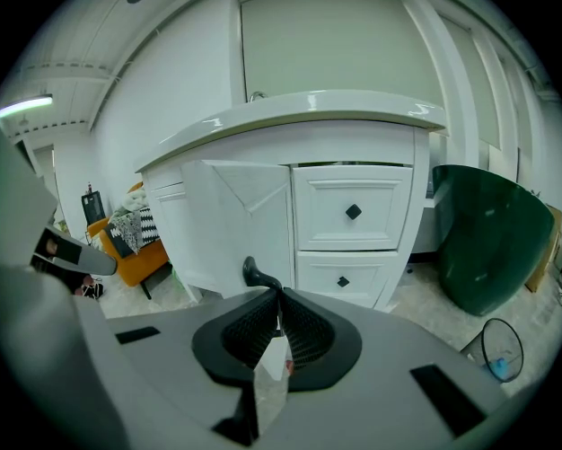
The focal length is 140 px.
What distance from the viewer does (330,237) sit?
13.54 inches

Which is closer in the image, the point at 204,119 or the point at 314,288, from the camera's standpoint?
the point at 204,119

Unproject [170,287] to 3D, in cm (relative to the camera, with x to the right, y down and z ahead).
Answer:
(-80.0, 45.8, 76.4)

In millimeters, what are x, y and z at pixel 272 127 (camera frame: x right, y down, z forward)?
(-19, -221, 268)

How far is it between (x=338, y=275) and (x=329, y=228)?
6.15 inches

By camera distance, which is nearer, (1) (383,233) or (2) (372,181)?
(2) (372,181)

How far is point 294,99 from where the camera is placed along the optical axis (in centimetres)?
20.5

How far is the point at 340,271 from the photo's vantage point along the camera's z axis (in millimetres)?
372

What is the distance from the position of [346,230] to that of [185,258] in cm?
64.4

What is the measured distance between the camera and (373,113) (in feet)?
0.62

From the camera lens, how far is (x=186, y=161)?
13.51 inches

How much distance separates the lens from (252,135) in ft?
0.93

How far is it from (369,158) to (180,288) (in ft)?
3.91

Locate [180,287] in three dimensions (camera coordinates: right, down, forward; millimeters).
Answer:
(-709, 445, 772)

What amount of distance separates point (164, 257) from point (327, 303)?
1142 mm

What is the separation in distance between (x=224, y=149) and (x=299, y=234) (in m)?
0.30

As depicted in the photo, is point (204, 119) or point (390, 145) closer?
point (390, 145)

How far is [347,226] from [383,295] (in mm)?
324

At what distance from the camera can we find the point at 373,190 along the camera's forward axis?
0.27m

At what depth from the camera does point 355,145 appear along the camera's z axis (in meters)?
0.25

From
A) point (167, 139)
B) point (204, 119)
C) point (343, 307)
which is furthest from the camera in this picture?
point (167, 139)

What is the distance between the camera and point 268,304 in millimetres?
89

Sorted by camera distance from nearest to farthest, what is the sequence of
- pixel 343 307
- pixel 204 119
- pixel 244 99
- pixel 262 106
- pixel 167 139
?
pixel 343 307 → pixel 262 106 → pixel 204 119 → pixel 167 139 → pixel 244 99
